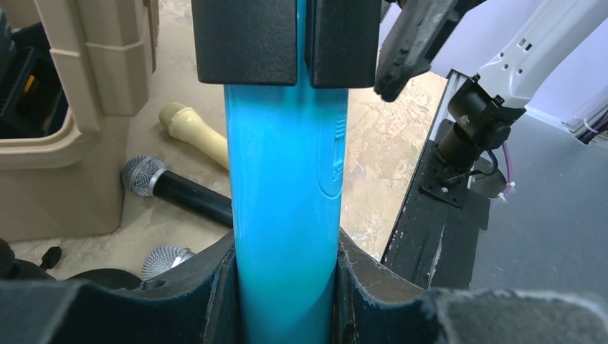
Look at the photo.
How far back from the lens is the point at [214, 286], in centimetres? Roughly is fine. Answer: It's 8 centimetres away.
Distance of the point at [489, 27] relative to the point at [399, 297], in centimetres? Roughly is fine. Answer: ~75 centimetres
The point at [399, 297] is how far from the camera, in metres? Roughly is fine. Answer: The point at [399, 297] sits about 0.06 metres away.
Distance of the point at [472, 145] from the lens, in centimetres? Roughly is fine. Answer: I'd say 47 centimetres.
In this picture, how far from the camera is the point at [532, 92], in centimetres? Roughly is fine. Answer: Looks like 39 centimetres.
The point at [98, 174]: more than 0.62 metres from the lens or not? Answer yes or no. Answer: no
